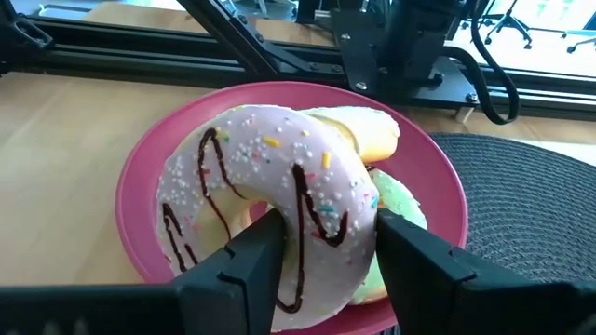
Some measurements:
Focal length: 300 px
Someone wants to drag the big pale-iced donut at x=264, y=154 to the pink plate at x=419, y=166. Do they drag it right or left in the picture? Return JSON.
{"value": "right"}
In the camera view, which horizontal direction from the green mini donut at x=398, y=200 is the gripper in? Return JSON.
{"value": "left"}
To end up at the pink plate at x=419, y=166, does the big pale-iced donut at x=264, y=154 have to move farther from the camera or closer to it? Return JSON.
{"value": "farther"}
